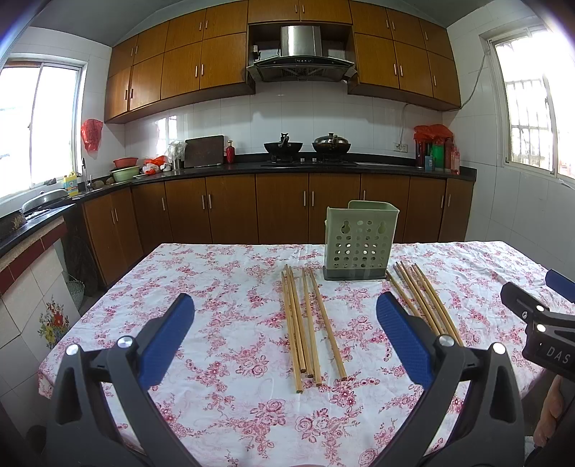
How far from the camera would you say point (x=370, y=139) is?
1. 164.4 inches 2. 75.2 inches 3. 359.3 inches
2.

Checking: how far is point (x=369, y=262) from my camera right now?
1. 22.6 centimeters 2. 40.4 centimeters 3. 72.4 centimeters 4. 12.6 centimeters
2.

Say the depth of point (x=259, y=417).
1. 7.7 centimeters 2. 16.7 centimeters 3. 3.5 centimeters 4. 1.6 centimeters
2.

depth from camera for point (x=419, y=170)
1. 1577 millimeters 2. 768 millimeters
1.

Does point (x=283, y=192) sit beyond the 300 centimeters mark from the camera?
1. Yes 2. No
2.

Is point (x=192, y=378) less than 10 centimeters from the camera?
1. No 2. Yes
1.

